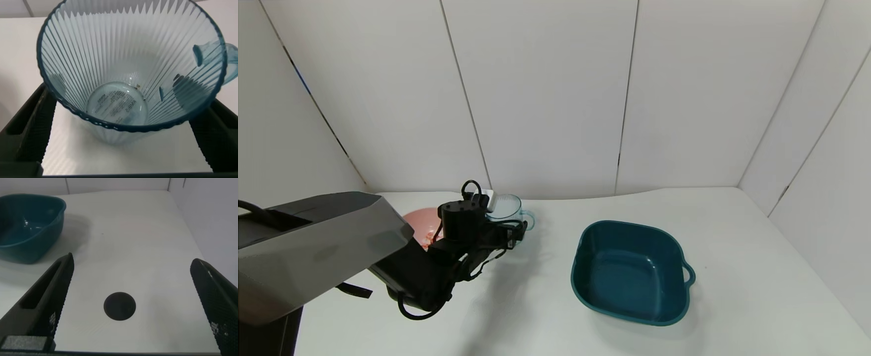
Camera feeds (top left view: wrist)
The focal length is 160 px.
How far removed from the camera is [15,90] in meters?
0.170

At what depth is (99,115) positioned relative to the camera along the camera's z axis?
15.5 cm

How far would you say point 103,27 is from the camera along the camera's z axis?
12.5cm

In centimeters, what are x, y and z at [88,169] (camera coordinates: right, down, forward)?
(-2.8, 7.3, 14.2)

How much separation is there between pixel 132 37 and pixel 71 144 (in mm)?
113

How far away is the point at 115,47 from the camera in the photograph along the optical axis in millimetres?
141

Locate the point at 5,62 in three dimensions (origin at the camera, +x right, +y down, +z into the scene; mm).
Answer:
(-141, -34, 185)

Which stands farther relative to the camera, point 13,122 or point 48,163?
point 48,163

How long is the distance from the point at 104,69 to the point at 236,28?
19.8 cm

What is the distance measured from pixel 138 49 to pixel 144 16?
2.8 centimetres

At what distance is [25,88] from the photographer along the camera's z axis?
0.172m

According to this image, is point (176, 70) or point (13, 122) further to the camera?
point (176, 70)

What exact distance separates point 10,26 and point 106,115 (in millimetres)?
191

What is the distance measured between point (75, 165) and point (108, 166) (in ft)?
0.101

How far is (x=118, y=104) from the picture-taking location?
160mm

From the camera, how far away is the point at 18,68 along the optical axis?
0.183 m

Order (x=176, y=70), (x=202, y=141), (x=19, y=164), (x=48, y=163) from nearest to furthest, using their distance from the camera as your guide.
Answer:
(x=19, y=164)
(x=202, y=141)
(x=176, y=70)
(x=48, y=163)

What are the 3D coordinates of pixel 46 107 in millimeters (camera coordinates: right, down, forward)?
(-42, 11, 90)

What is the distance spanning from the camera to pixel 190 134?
6.37 inches

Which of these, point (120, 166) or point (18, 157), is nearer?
point (18, 157)

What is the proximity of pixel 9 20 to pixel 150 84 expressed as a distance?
22.2 centimetres

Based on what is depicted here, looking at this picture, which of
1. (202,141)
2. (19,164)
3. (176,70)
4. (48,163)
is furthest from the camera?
(48,163)

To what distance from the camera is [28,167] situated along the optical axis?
0.189 feet
